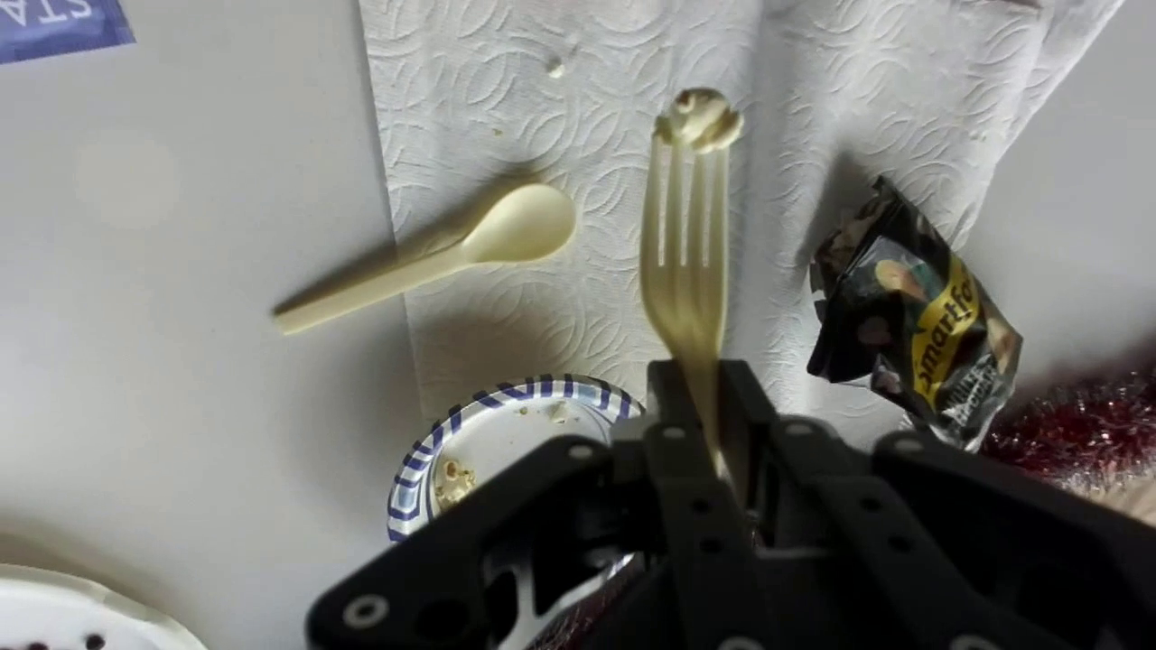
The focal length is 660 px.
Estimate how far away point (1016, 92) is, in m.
0.365
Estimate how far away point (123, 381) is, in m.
0.293
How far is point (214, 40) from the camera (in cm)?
25.1
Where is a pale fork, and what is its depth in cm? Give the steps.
Location: (684, 269)
Edge pixels: (644, 303), (725, 304)
Span in the image = √((725 − 644)² + (304 − 303)²) = 81 px
True span ≈ 2.1 cm
Distance from the camera = focal length × true span / span in the image = 660 × 2.1 / 81 = 17.1 cm
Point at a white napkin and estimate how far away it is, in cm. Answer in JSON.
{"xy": [877, 84], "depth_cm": 34.1}
